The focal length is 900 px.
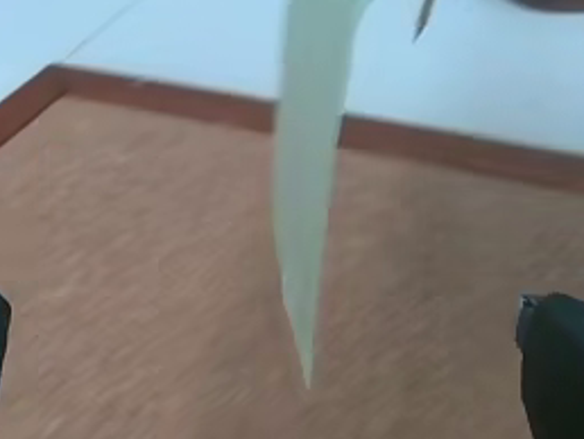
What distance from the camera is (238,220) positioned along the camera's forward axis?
10.10 inches

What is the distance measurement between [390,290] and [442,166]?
6.3cm

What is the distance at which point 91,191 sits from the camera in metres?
0.270

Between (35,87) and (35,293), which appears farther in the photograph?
(35,87)

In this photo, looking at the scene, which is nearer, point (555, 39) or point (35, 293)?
point (35, 293)

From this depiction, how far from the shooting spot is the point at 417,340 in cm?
21.6

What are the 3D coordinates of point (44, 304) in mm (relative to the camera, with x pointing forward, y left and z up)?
(227, 65, -22)

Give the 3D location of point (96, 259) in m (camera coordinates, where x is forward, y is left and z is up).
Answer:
(0.242, 0.054, -0.011)

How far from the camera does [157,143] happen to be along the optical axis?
0.293m

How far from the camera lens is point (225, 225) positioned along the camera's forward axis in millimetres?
255

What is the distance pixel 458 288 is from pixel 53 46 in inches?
9.15

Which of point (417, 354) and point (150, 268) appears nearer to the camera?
point (417, 354)

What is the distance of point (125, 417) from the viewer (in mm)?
195

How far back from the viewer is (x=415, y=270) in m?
0.238

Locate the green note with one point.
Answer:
(315, 107)

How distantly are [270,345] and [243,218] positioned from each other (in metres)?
0.054

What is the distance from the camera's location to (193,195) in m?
0.267

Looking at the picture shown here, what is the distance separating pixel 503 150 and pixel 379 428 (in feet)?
0.388
